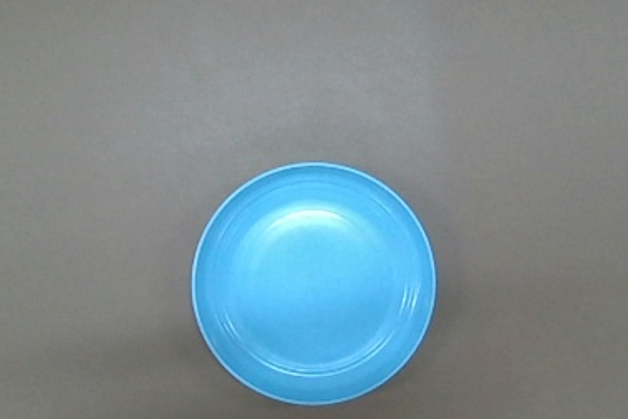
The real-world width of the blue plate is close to 0.197 m.
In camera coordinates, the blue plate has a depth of 0.538 m.
